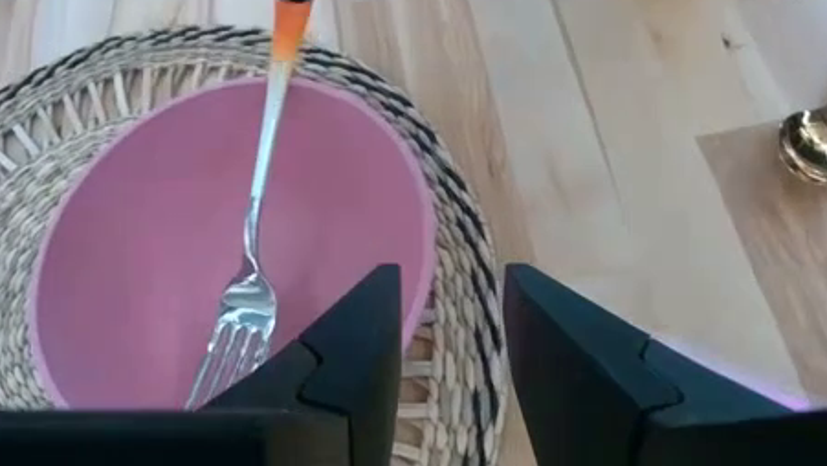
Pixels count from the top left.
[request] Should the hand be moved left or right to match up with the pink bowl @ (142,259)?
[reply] left
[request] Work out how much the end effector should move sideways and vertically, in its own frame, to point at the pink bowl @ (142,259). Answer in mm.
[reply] left by 125 and down by 62
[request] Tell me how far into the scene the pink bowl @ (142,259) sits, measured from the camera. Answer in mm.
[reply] 260
